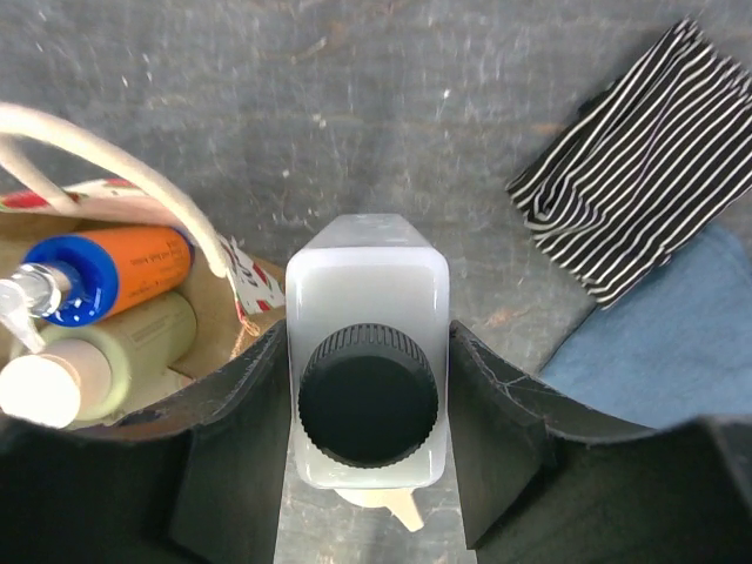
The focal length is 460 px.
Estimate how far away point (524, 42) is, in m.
0.378
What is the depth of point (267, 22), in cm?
37.3
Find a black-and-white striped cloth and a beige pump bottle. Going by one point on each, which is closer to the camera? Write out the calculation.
Black-and-white striped cloth: at (653, 159), depth ≈ 36.9 cm
Beige pump bottle: at (98, 373), depth ≈ 28.1 cm
Depths: 28.1 < 36.9
Closer: beige pump bottle
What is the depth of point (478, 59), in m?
0.380
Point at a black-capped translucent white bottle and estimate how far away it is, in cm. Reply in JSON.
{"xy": [369, 281], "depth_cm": 11.9}
